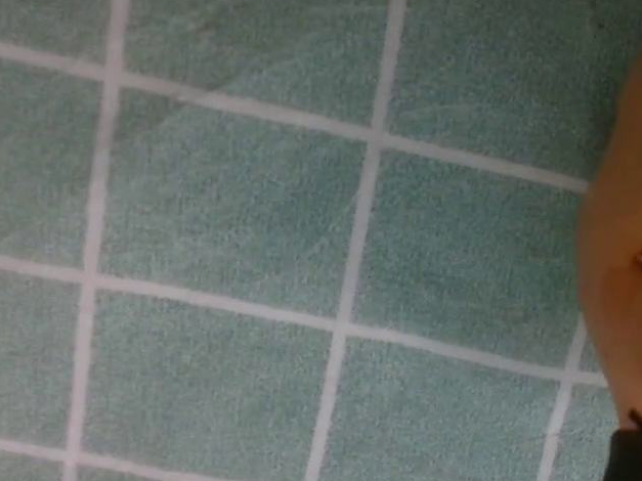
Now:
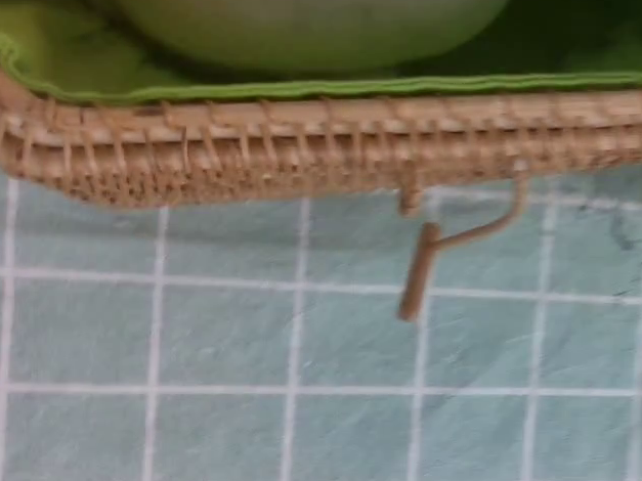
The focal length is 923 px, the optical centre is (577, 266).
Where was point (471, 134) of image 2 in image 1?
out of view
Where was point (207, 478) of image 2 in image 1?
out of view
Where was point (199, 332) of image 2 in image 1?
out of view
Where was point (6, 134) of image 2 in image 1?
out of view
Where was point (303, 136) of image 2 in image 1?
out of view
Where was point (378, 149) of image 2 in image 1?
out of view
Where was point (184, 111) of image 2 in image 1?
out of view
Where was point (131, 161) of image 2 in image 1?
out of view
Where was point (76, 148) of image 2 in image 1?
out of view
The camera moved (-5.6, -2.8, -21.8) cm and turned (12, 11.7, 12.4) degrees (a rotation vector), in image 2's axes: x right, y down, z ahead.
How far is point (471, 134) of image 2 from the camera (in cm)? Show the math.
Match in image 1: out of view, so can't triangulate
Depth ≈ 24.1 cm
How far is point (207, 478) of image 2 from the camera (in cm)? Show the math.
Match in image 1: out of view, so can't triangulate
Depth ≈ 34.3 cm
